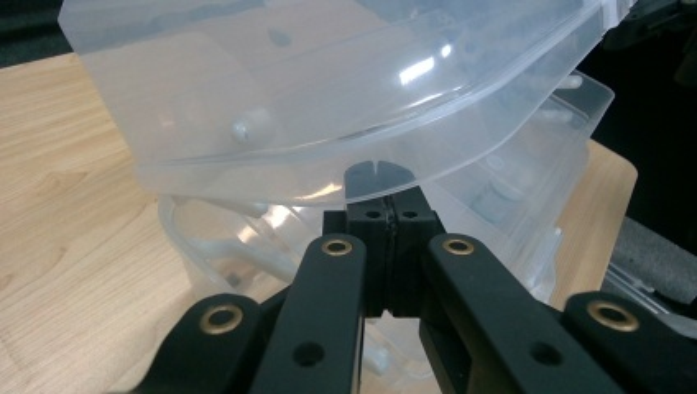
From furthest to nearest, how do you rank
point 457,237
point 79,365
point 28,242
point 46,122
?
point 46,122 → point 28,242 → point 79,365 → point 457,237

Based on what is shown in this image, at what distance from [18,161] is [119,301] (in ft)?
0.56

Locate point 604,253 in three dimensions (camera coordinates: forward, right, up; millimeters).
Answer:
(387, 279, -62)

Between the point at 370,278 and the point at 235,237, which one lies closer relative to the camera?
the point at 370,278

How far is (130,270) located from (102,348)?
0.06m

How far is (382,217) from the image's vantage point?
8.7cm

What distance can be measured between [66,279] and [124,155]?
0.13 m

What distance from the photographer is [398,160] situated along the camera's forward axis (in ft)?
0.33

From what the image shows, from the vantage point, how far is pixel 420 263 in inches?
3.38

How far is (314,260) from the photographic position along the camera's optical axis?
72mm

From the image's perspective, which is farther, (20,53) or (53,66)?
(20,53)

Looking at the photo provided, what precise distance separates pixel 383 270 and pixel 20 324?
27.5cm

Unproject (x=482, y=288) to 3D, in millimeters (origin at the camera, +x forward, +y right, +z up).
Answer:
(64, 24, -16)

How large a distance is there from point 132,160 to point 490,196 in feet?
1.22

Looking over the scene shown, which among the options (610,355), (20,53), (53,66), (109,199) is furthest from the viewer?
(20,53)

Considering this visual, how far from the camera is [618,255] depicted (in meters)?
1.28

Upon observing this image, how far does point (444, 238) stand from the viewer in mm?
79

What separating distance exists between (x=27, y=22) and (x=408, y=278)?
2033mm

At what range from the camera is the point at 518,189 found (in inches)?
16.57

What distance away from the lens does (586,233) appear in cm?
40.0

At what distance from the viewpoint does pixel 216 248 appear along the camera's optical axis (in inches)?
11.46

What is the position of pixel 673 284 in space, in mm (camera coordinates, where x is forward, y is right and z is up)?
(1227, 1125, -304)

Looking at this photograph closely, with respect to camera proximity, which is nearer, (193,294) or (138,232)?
(193,294)
